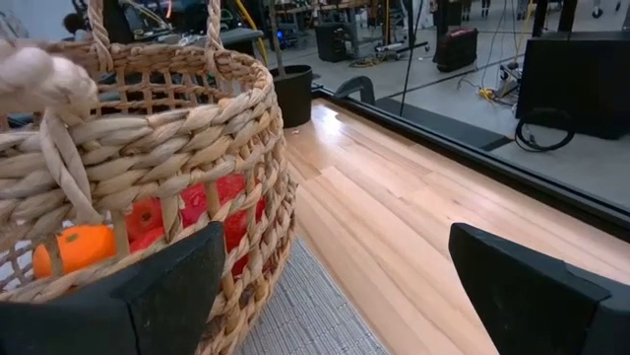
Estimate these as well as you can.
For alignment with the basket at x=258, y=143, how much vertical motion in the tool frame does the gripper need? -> 1.3 centimeters up
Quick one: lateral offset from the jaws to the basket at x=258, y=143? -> 4.0 centimeters left
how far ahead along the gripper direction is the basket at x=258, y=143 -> 7.0 centimeters
